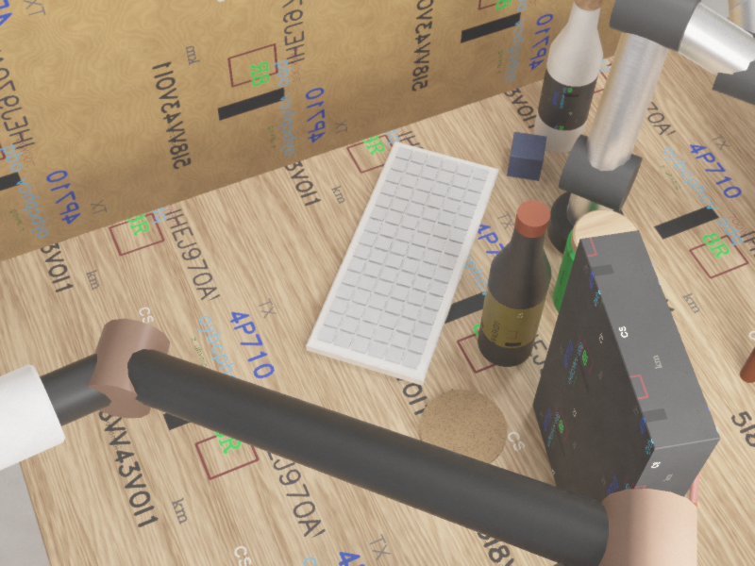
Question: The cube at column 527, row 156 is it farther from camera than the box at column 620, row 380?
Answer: Yes.

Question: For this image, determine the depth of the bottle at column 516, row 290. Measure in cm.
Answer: 106.3 cm.

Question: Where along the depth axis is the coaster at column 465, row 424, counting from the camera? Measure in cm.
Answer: 113.9 cm.

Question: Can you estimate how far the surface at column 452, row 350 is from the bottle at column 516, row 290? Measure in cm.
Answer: 15.4 cm.

